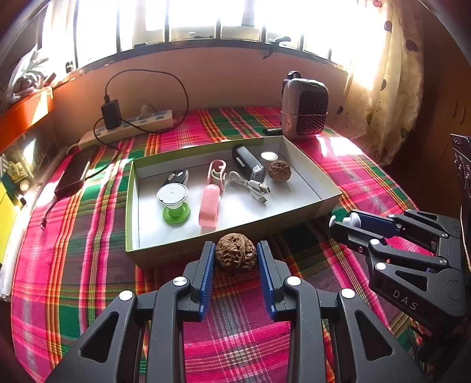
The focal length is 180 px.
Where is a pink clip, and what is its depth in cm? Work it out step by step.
Position in the image: (213, 190)
Opposite edges: (203, 191), (221, 195)
Apparent span = √((221 - 203)² + (195 - 191)²) = 18 px
Actual span ≈ 2.0 cm
Distance = focal length · actual span / apparent span = 180 · 2.0 / 18 = 20.0 cm
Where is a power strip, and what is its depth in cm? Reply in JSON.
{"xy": [159, 120], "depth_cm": 35.8}
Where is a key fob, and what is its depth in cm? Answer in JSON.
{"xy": [179, 176], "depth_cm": 21.9}
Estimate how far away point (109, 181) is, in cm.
24.1
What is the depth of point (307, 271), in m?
0.162
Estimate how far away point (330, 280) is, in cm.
15.4
